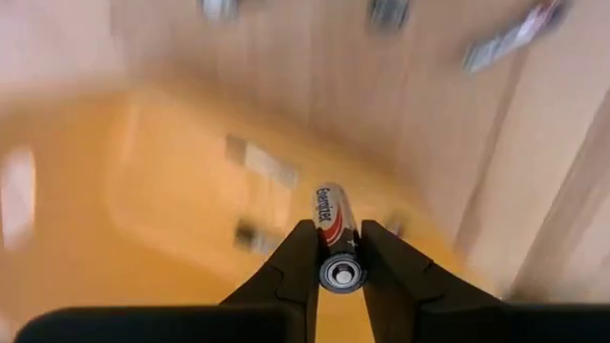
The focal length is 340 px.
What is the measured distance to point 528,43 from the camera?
0.505 feet

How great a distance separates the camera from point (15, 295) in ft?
0.929

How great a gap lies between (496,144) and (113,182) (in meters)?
0.229

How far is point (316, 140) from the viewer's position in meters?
0.189

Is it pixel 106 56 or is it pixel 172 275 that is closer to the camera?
pixel 106 56

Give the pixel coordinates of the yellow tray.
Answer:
[133, 187]

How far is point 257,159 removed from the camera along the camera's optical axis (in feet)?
0.652

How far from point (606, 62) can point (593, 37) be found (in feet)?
0.047

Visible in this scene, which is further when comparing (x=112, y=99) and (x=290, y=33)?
(x=112, y=99)

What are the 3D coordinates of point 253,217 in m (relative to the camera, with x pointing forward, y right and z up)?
(0.219, -0.033, -0.030)

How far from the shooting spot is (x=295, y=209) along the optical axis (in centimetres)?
21.2

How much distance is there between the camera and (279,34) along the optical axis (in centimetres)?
16.5

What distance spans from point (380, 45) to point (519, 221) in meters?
0.136

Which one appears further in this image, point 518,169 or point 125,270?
point 125,270

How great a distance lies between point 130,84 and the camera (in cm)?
18.5

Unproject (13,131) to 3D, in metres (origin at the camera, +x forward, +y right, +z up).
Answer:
(0.207, -0.177, 0.024)

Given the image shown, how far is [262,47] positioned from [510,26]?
0.116 metres

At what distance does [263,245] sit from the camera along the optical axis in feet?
0.752
